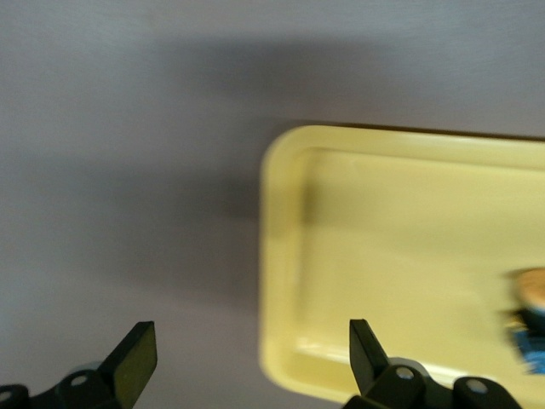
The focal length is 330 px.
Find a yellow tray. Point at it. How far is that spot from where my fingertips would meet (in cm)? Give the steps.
Where the fingertips would meet: pixel (252, 325), depth ≈ 16.4 cm
Yellow tray: pixel (400, 230), depth ≈ 25.9 cm
Ahead = object depth - fingertip depth = 25.9 - 16.4 = 9.5 cm
Right of the fingertips ≈ 11.0 cm
Down from the fingertips ≈ -4.0 cm
Straight-line distance = √(ahead² + right² + down²) = √(9.5² + 11.0² + (-4.0)²) = 15.1 cm
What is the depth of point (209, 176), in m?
0.28
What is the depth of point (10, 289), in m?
0.41
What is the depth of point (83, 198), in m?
0.32
